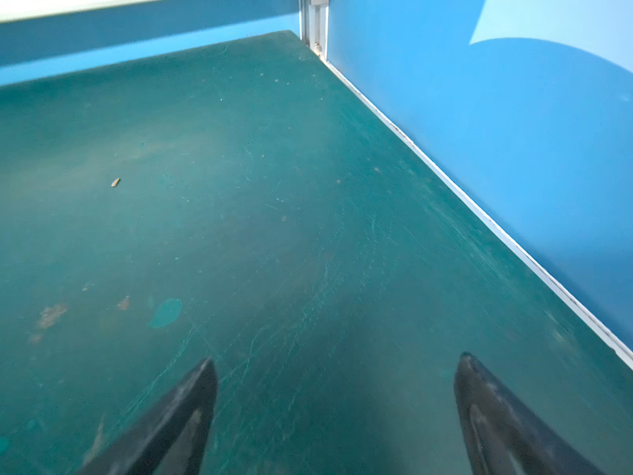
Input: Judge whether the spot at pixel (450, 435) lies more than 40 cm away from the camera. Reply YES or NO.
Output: NO
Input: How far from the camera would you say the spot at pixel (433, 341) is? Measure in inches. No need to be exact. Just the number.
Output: 7
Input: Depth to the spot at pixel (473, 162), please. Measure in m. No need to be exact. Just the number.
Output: 0.25
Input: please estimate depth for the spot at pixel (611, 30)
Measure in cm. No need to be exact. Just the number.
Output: 14
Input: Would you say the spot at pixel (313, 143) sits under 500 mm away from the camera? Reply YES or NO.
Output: YES
